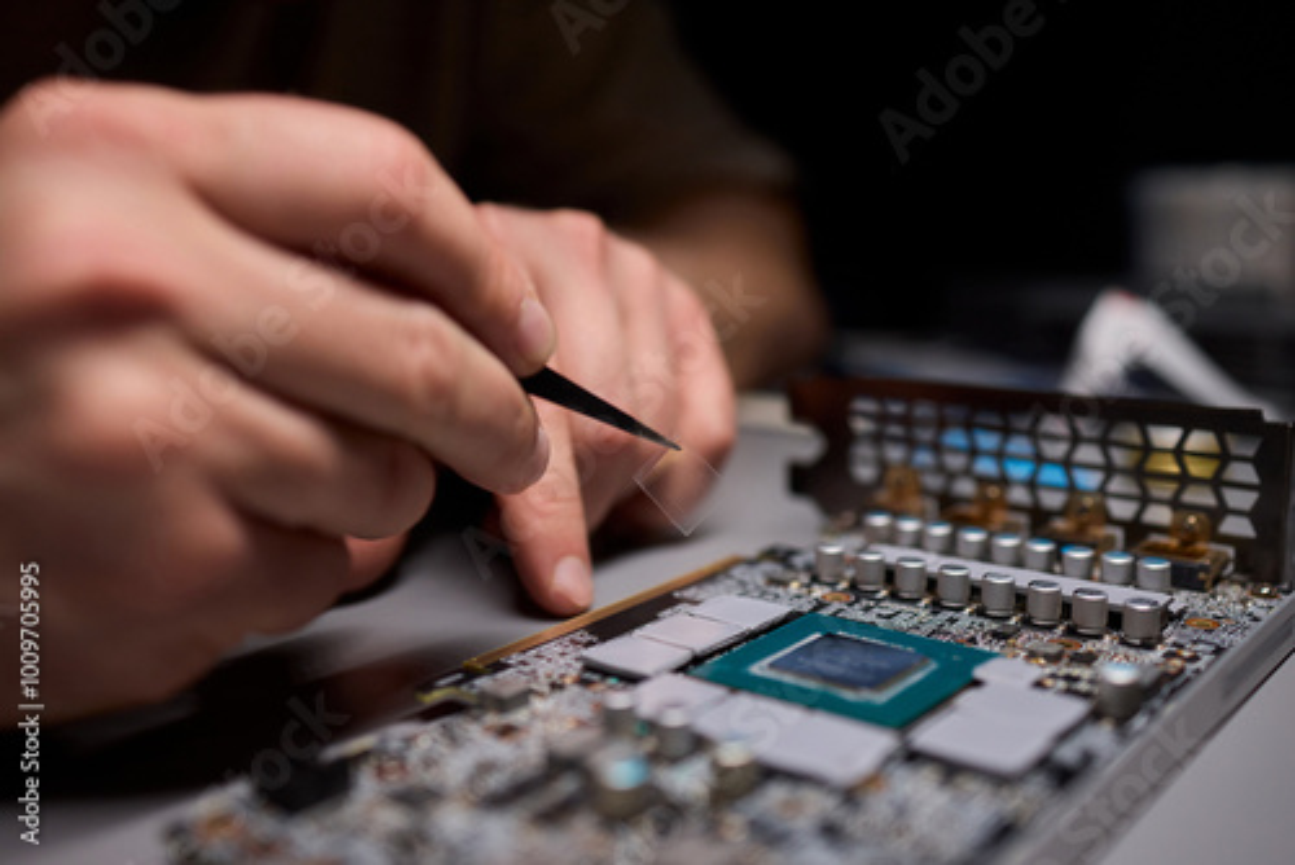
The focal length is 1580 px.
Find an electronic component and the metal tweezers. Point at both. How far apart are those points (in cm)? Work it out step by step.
Electronic component: pixel (848, 669), depth ~ 23.7 cm
Metal tweezers: pixel (589, 405), depth ~ 25.3 cm
Offset across the image ~ 5.6 cm
Depth offset = 25.3 - 23.7 = 1.6 cm
Straight-line distance = sqrt(offset across the image**2 + depth offset**2) = sqrt(5.6**2 + 1.6**2) = 5.8 cm
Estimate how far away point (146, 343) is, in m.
0.207
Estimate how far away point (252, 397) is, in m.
0.214
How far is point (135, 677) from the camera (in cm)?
22.7
